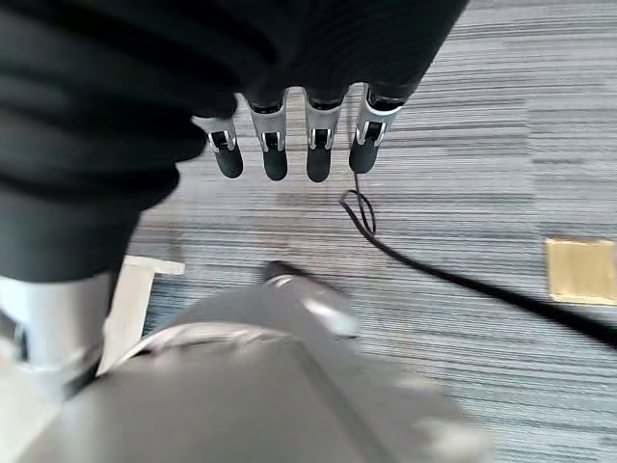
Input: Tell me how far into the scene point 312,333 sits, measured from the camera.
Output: 0.167 m
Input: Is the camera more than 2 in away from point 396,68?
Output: Yes
